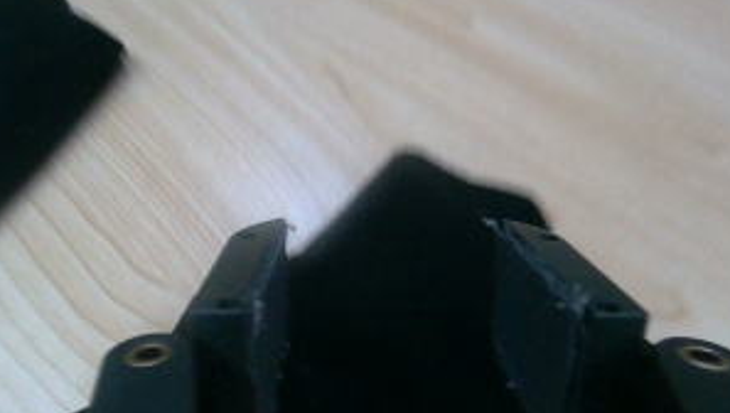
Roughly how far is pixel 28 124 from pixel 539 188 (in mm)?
161

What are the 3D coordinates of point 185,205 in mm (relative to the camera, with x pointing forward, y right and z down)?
(162, -55, 0)

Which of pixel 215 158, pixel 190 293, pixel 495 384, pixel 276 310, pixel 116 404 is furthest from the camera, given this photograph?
pixel 215 158

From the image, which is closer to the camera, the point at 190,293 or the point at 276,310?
the point at 276,310

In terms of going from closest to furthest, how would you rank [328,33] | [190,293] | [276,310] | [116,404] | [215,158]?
[116,404] → [276,310] → [190,293] → [215,158] → [328,33]

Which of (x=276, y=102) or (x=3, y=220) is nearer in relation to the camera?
(x=3, y=220)

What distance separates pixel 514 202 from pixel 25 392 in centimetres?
14.5

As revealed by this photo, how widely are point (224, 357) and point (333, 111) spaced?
0.13m

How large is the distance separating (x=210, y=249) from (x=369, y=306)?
0.06 meters

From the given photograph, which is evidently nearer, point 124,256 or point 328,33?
point 124,256

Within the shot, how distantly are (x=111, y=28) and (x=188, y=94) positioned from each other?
0.166ft

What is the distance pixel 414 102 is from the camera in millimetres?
191

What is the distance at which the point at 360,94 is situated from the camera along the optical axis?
0.19 meters

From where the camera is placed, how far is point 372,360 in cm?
10.8

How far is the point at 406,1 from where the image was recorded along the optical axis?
0.22 metres

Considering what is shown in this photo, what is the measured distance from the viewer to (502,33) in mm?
215

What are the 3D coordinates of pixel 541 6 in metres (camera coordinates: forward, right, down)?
(0.225, 0.071, -0.081)

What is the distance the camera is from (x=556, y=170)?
17.6cm

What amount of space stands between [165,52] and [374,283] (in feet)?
0.44

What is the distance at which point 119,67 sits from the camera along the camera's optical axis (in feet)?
0.64

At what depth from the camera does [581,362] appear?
0.232 feet

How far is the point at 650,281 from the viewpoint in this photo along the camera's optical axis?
0.504 feet

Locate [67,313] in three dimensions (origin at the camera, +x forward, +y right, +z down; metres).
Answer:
(0.140, -0.081, 0.029)
